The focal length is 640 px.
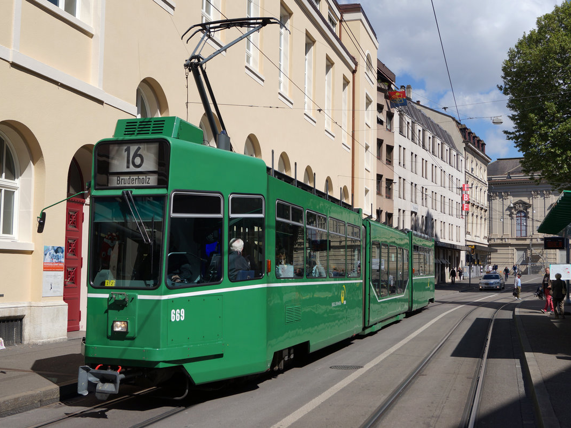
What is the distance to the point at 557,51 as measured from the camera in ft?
97.7

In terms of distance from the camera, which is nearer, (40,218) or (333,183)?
(40,218)

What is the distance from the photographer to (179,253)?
7.52 m

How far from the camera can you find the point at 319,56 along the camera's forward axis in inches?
1178

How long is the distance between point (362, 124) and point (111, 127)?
79.5ft

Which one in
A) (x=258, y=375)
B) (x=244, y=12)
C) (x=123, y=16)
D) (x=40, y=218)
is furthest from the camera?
(x=244, y=12)

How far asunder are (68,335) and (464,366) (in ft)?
26.8

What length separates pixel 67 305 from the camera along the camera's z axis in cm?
1294

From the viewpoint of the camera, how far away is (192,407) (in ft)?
25.2

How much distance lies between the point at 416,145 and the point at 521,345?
154 ft

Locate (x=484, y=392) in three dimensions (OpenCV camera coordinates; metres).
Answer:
(2.77, 2.50, 8.95)

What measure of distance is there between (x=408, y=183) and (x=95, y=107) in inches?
1786

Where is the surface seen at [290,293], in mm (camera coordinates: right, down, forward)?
(74, 1212, 9736)

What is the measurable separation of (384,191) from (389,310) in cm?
3247

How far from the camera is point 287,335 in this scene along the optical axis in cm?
956

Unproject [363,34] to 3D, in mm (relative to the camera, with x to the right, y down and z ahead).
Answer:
(4613, -10585, 37621)

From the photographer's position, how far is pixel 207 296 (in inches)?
305

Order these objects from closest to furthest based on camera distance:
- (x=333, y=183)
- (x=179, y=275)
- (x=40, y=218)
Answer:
(x=179, y=275)
(x=40, y=218)
(x=333, y=183)

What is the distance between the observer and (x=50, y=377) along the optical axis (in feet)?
28.4

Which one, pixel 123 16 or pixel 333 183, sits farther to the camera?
pixel 333 183

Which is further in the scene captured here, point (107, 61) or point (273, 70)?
point (273, 70)

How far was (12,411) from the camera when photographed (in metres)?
7.22

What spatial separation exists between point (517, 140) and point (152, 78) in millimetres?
21682
